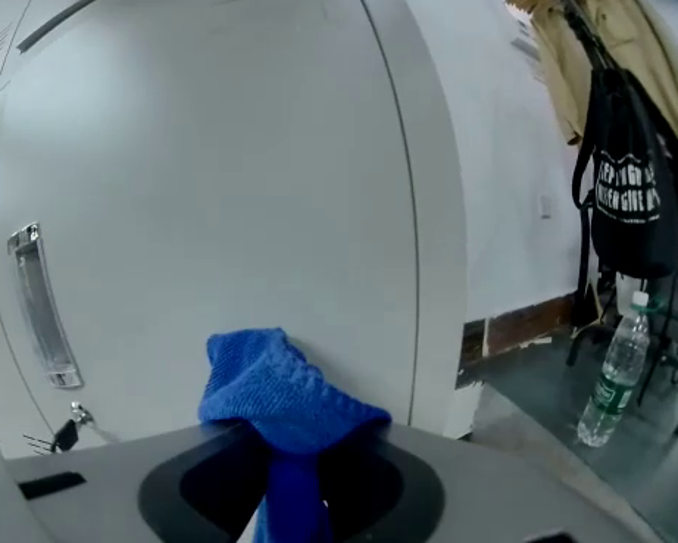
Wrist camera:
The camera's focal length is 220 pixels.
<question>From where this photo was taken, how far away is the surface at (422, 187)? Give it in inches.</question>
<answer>4.3 in.</answer>
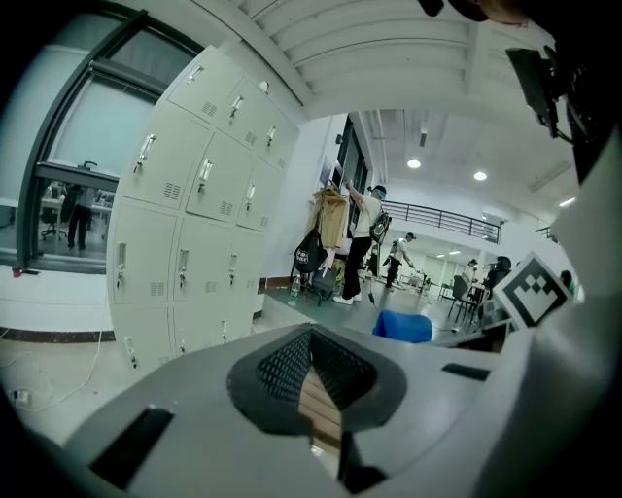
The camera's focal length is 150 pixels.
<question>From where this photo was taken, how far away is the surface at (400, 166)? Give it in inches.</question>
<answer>215.4 in.</answer>
